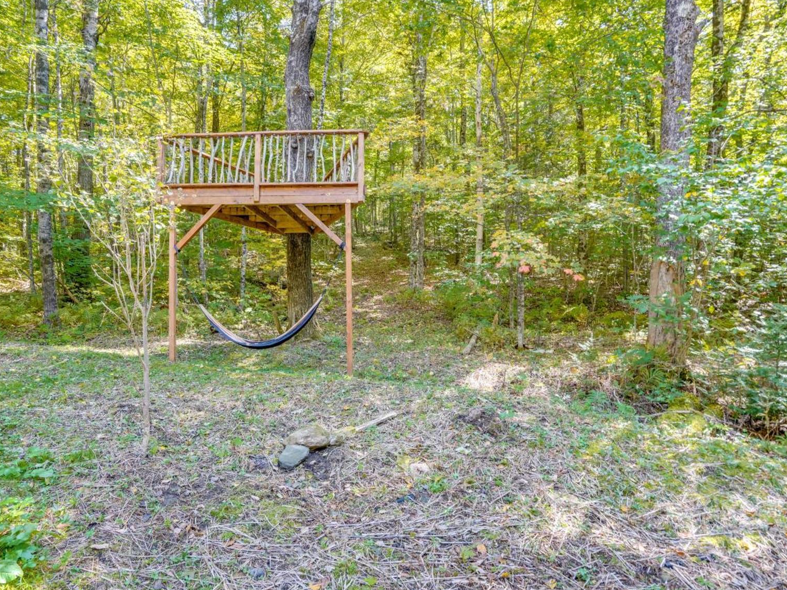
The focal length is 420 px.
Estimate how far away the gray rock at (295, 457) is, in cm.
251.0
